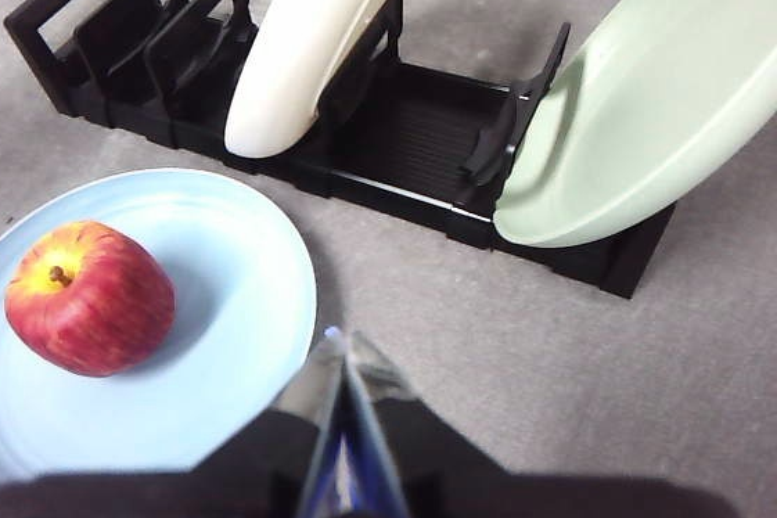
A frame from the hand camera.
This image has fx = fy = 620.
true width of the apple near 89,298	7.5 cm.
the blue plate near 9,416 distance from viewpoint	31.3 cm.
distance the apple near 89,298 to the blue plate near 9,416	9.0 cm.
measured depth of the apple near 89,298	27.8 cm.
